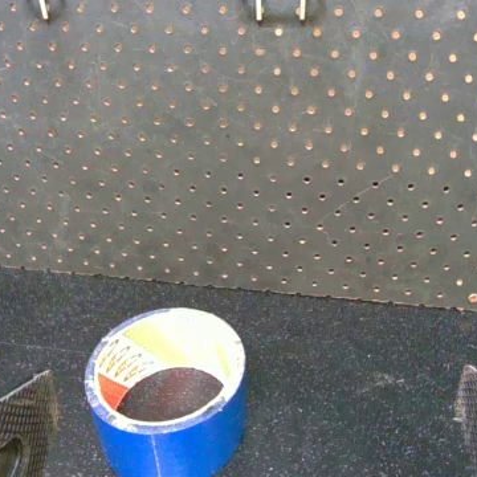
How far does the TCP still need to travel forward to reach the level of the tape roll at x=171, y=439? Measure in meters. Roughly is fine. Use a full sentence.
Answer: The fingertips would draw level with the tape roll at x=171, y=439 after a forward move of 0.06 meters.
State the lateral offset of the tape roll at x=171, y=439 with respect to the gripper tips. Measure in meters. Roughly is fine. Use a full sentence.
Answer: The side-to-side move that centers the gripper on the tape roll at x=171, y=439 is 0.04 meters left.
